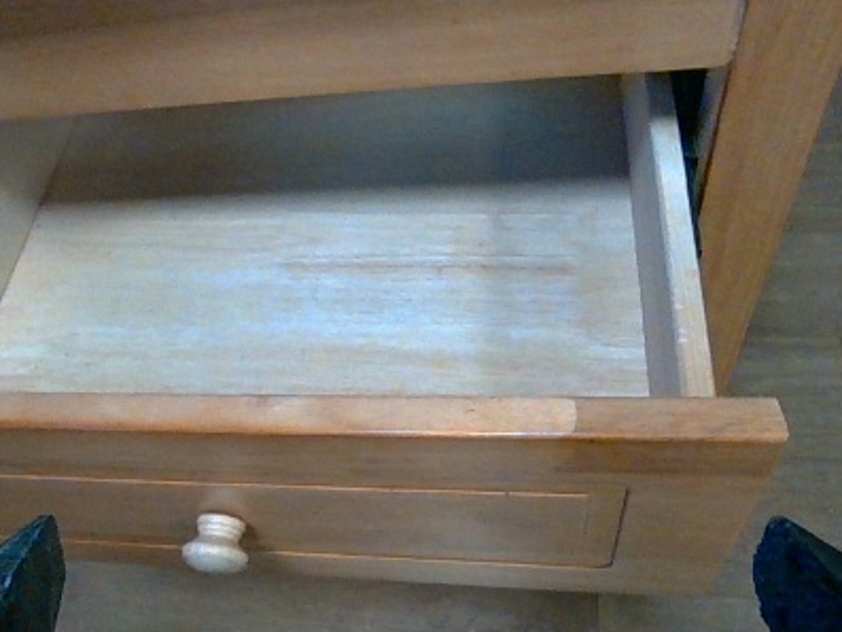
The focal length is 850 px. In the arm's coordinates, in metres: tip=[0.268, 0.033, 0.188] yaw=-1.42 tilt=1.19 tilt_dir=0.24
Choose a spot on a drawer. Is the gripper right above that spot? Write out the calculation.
Drawer: pixel (389, 522)
Going straight down, the gripper lands: below the image
Error right in the image: about -0.026 m
Error up in the image: about 0.093 m
Image right, in the arm's axes = (cos(yaw), sin(yaw)) = (cos(-1.42), sin(-1.42)) = (0.150, -0.989)
Image up, in the arm's axes = (-sin(yaw), cos(yaw)) = (0.989, 0.150)
Move = error right * image right + error up * image up = -0.026 * (0.150, -0.989) + 0.093 * (0.989, 0.150) = (0.088, 0.040) m
New position = tip + move = (0.268, 0.033) + (0.088, 0.040) = (0.356, 0.073) m
Length of the move = sqrt(0.088^2 + 0.040^2) = 0.097 m
Lined up (within 0.02 m)? 0.097 >= 0.02, so no
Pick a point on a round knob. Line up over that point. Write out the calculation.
Round knob: pixel (213, 543)
Going straight down, the gripper lands: below the image
Error right in the image: about -0.092 m
Error up in the image: about 0.090 m
Image right, in the arm's axes = (cos(yaw), sin(yaw)) = (cos(-1.42), sin(-1.42)) = (0.150, -0.989)
Image up, in the arm's axes = (-sin(yaw), cos(yaw)) = (0.989, 0.150)
Move = error right * image right + error up * image up = -0.092 * (0.150, -0.989) + 0.090 * (0.989, 0.150) = (0.075, 0.104) m
New position = tip + move = (0.268, 0.033) + (0.075, 0.104) = (0.343, 0.137) m
Length of the move = sqrt(0.075^2 + 0.104^2) = 0.128 m
Lined up before moving (within 0.02 m)? 0.128 >= 0.02, so no
